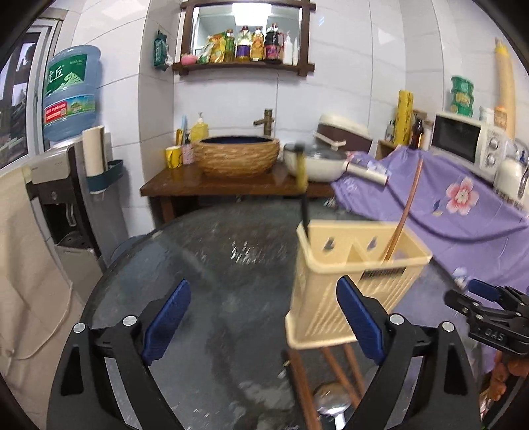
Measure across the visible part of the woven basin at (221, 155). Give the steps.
Actual size ≈ 34.2 cm
Opposite edges: (194, 156), (277, 156)
Size in the image = 277 - 194 = 83 px
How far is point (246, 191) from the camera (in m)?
0.754
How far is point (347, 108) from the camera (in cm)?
102.0
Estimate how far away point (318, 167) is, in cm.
74.3
